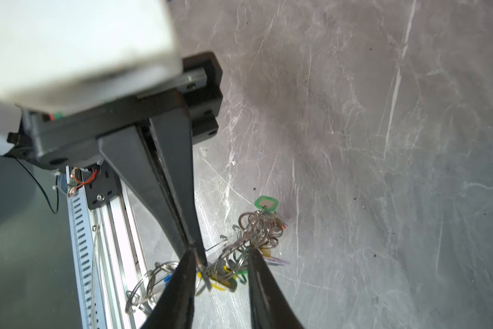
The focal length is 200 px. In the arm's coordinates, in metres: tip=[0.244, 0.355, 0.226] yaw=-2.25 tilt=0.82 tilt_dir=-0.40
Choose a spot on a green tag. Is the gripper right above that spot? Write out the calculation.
Green tag: at (266, 203)
Where the gripper would land: (261, 229)
Offset right in the image ~ 0.009 m
Offset up in the image ~ 0.033 m
Image right, in the arm's axes = (cos(yaw), sin(yaw)) = (cos(-2.25), sin(-2.25)) = (-0.628, -0.778)
Image up, in the arm's axes = (-sin(yaw), cos(yaw)) = (0.778, -0.628)
Move = offset right * image right + offset up * image up = 0.009 * (-0.628, -0.778) + 0.033 * (0.778, -0.628) = (0.020, -0.028) m
Target = tip + move = (0.244, 0.355) + (0.020, -0.028) = (0.264, 0.327) m
Distance to move = sqrt(0.020**2 + (-0.028)**2) = 0.034 m
Lined up (within 0.02 m)? 0.034 >= 0.02, so no
